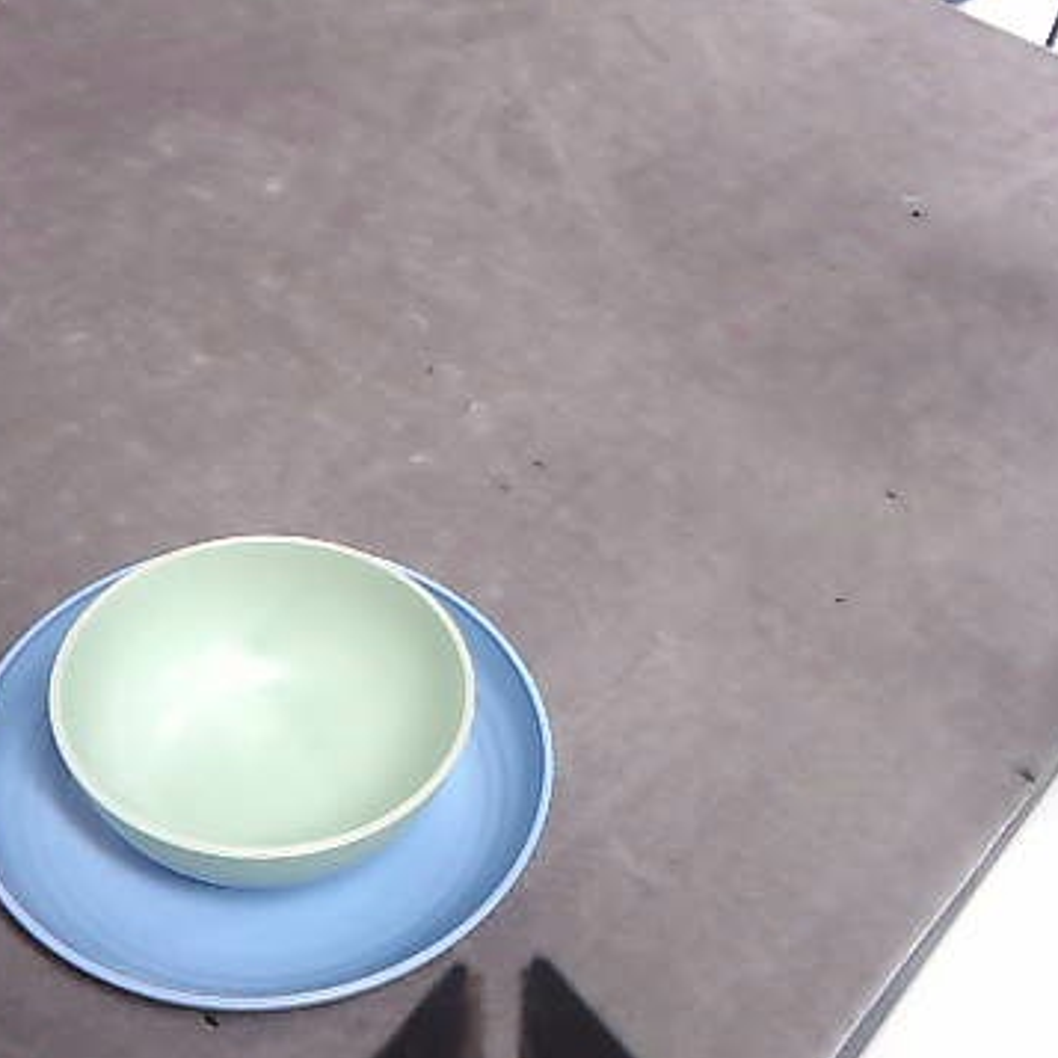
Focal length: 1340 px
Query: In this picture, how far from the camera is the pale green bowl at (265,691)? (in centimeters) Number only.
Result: 50.4
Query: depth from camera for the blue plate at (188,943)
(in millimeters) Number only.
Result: 439
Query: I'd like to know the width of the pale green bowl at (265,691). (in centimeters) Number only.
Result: 13.7
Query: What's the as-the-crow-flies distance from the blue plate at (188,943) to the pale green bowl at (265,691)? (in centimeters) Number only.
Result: 10.5
